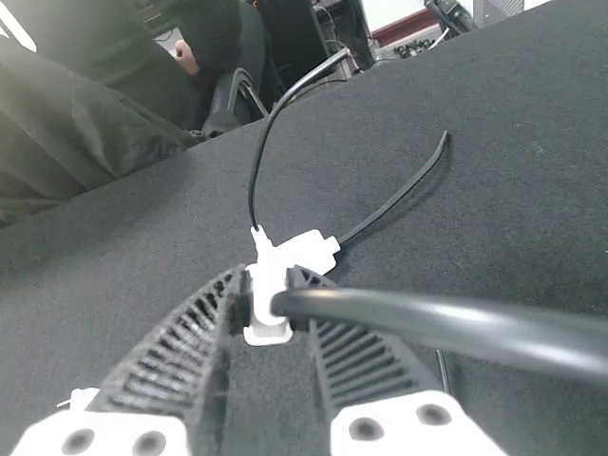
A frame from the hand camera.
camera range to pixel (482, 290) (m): 0.247
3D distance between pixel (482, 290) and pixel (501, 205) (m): 0.061
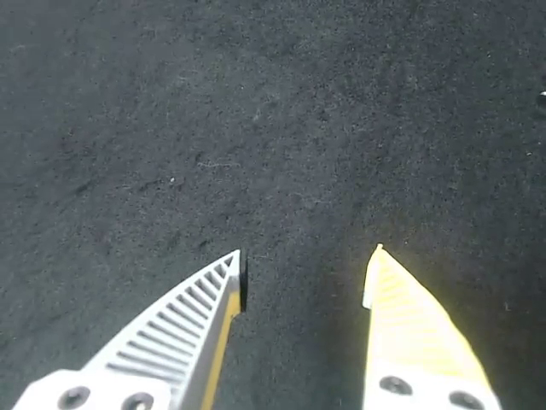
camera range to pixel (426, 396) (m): 0.070
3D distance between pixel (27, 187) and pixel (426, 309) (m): 0.189
